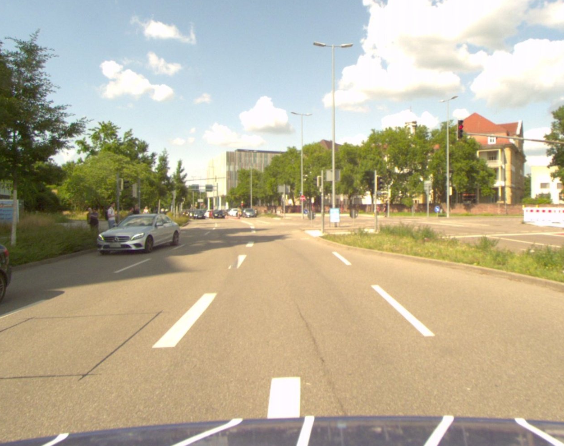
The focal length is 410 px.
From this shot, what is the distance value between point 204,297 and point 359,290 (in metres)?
3.01

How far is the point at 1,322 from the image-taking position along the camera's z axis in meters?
6.85

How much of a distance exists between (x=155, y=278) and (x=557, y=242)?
15.2 m

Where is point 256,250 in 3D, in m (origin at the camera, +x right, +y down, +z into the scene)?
(-0.89, 1.06, 16.02)

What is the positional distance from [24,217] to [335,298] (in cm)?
2960

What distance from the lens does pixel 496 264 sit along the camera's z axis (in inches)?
365

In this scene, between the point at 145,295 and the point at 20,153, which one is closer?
the point at 145,295

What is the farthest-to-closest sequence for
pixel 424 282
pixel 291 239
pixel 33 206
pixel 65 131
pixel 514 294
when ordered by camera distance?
pixel 33 206 > pixel 291 239 > pixel 65 131 > pixel 424 282 > pixel 514 294

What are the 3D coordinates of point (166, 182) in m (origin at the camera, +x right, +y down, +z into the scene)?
(-8.59, -3.11, 32.01)

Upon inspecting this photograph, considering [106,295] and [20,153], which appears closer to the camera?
[106,295]

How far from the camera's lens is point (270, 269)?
11.1 meters

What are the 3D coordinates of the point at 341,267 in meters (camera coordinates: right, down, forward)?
(1.69, 1.20, 11.16)

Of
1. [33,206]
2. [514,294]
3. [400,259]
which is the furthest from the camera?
[33,206]

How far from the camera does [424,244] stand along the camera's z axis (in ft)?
46.1

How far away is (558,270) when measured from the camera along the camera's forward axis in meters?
7.70

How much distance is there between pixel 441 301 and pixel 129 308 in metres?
5.41

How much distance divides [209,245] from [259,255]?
4.66m

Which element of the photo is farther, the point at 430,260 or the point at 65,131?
the point at 65,131

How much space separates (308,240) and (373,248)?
21.0 ft

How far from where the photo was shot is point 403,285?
27.1ft

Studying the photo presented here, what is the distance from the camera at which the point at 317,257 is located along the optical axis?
1313 centimetres

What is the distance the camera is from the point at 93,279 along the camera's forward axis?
10.7 m

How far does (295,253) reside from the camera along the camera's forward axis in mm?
14636
